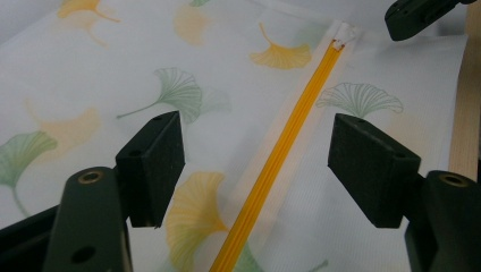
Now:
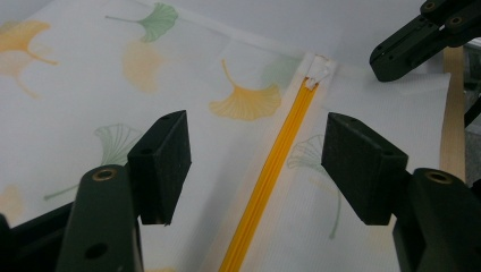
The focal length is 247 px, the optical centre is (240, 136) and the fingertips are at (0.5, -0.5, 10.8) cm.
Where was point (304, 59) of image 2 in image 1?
[332, 25]
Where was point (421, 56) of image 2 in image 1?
[435, 10]
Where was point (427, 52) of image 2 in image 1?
[441, 7]
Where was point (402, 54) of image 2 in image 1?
[416, 9]
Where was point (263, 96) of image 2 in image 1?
[295, 53]
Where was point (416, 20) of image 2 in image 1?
out of view
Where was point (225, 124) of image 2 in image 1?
[263, 71]
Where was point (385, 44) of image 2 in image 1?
[400, 2]
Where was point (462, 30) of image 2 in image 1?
out of view
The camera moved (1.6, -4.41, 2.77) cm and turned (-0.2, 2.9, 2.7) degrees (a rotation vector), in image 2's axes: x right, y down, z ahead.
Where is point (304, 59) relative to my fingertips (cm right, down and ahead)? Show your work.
Same point in image 1: (332, 25)
Lens distortion: small
Corrected for the turn = (332, 25) rotated by (0.2, -2.9, -2.7) degrees = (313, 22)
Parallax in y = 22 - 59 = -37 px
Pixels from centre = 22 - 136 = -114 px
Depth = (focal length × move down - pixels from centre × move ahead) / parallax = (247 × (-4.41) - (-114) × 2.77) / (-37) = (-1089.27 - (-315.78)) / (-37) = -773.49 / (-37) = 20.9 cm
Right of the camera = (x - centre x) × depth / focal length = (304 - 240) × 20.9 / 247 = 5.4 cm
Down from the camera = (y - centre y) × depth / focal length = (59 - 136) × 20.9 / 247 = -6.5 cm
From the fingertips = (right, down, depth) - fingertips = (5.4, -6.5, 20.9) - (0.5, -0.5, 10.8) = (4.9, -6.0, 10.1) cm
Is that point where the fingertips would close? no
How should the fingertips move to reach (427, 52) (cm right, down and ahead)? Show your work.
Same point in image 1: (441, 7)
Lens distortion: small
Corrected for the turn = (441, 7) rotated by (0.2, -2.9, -2.7) degrees = (415, 2)
Parallax in y = 2 - 52 = -50 px
Pixels from centre = 2 - 136 = -134 px
Depth = (focal length × move down - pixels from centre × move ahead) / parallax = (247 × (-4.41) - (-134) × 2.77) / (-50) = (-1089.27 - (-371.18)) / (-50) = -718.09 / (-50) = 14.4 cm
Right of the camera = (x - centre x) × depth / focal length = (427 - 240) × 14.4 / 247 = 10.9 cm
Down from the camera = (y - centre y) × depth / focal length = (52 - 136) × 14.4 / 247 = -4.9 cm
From the fingertips = (right, down, depth) - fingertips = (10.9, -4.9, 14.4) - (0.5, -0.5, 10.8) = (10.4, -4.4, 3.6) cm
Is that point where the fingertips would close? no
